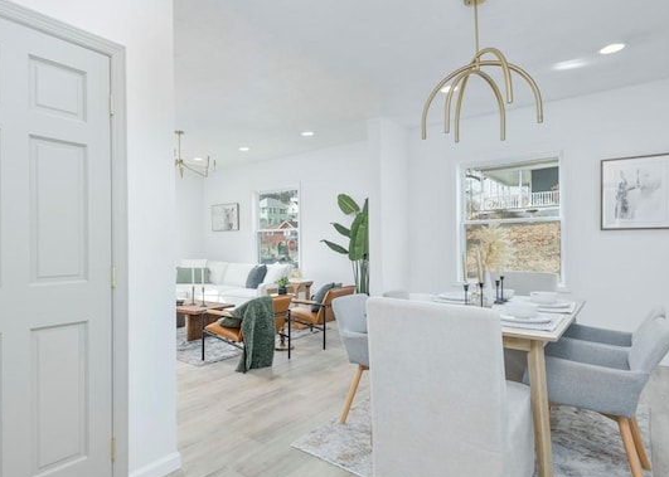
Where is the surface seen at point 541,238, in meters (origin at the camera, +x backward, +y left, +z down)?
(-4.60, -2.21, 0.00)

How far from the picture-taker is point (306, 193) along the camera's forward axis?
6897 millimetres

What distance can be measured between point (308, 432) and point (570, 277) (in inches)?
128

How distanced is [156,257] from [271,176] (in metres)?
5.52

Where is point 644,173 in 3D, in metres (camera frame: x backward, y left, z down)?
(-4.03, -2.85, -0.60)

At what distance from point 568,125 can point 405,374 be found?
12.4 feet

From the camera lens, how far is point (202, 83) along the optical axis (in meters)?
3.80

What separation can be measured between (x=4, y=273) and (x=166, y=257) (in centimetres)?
69

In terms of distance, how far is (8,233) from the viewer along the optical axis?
1.50 m

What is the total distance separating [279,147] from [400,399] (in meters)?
5.28

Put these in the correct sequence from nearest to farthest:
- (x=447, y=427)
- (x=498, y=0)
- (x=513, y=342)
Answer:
(x=447, y=427)
(x=513, y=342)
(x=498, y=0)

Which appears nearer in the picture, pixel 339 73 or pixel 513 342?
pixel 513 342

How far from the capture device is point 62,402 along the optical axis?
1640 millimetres

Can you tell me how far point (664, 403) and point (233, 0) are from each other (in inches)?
158

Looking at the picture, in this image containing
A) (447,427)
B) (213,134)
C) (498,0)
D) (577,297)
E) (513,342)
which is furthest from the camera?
(213,134)

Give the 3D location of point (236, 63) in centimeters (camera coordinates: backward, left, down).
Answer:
(-340, 82, -145)

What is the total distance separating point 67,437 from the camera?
5.43 ft

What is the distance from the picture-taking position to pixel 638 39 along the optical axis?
3.20 m

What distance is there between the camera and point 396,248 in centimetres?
516

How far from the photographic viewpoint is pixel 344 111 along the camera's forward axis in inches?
188

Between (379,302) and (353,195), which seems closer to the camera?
(379,302)

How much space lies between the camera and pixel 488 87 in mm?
4055

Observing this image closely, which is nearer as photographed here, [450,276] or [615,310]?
[615,310]
